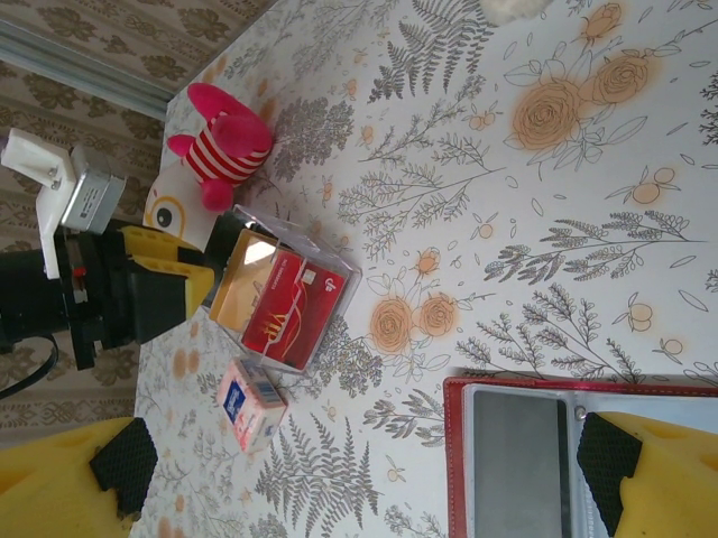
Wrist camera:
If we only count the gripper's forward direction, how far is the red wallet @ (516, 448) from the fingertips? No need to be exact.
Roughly 103 mm ahead of the tips.
can u tell if the red wallet @ (516, 448) is left or right of gripper
Right.
In the end effector's frame, what's the up/down move from the current aim to the red wallet @ (516, 448)? No need to be exact.
Offset is 117 mm down.
